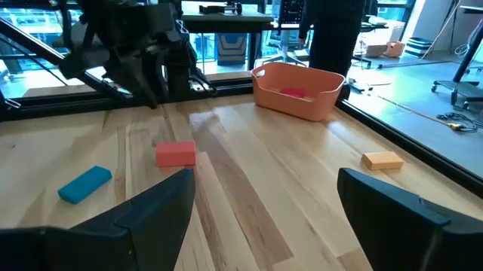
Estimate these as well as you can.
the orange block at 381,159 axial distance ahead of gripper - 11.0 in.
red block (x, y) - 176,154
